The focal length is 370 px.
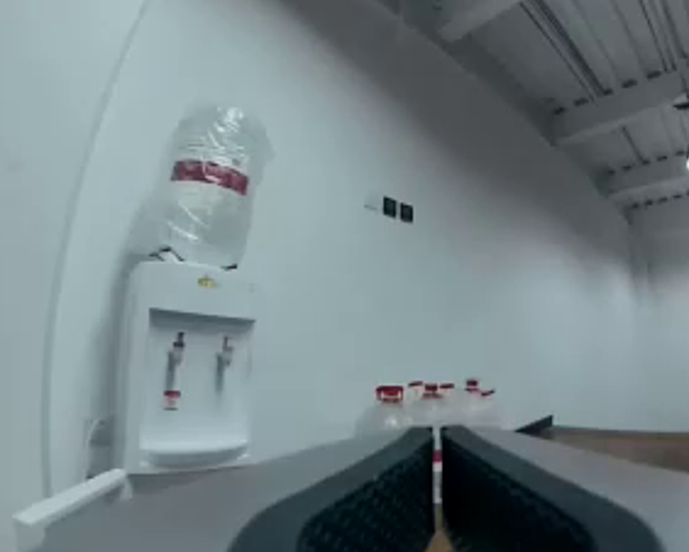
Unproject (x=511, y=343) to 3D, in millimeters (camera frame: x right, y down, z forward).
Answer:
(1140, 476, 2358)

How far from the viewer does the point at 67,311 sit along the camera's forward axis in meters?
0.989

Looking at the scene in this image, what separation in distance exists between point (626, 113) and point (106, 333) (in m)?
4.140

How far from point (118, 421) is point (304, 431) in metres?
0.818

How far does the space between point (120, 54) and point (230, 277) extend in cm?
79.0

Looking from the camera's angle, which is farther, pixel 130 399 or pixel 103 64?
pixel 103 64

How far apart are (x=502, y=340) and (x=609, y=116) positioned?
256.4cm

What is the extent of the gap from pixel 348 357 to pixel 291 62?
1.403 metres

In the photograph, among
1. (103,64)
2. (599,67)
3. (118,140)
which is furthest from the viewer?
(599,67)

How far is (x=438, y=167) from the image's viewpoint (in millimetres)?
2144

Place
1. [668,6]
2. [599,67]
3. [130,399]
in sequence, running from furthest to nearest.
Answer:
[599,67], [668,6], [130,399]

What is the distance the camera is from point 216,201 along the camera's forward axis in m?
0.896

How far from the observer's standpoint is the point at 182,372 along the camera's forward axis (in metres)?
0.800

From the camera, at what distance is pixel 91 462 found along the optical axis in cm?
95.2

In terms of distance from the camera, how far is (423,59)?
221.8 centimetres

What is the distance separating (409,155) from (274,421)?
1.538 m

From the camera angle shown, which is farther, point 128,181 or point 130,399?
point 128,181

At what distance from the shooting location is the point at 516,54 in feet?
8.632

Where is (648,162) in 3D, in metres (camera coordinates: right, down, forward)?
(4.084, -1.495, 3.858)

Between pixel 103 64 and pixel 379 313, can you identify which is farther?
pixel 379 313

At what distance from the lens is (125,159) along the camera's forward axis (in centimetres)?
113.7

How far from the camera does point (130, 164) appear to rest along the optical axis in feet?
3.765

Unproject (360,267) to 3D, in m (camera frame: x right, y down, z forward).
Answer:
(0.073, -0.039, 1.690)
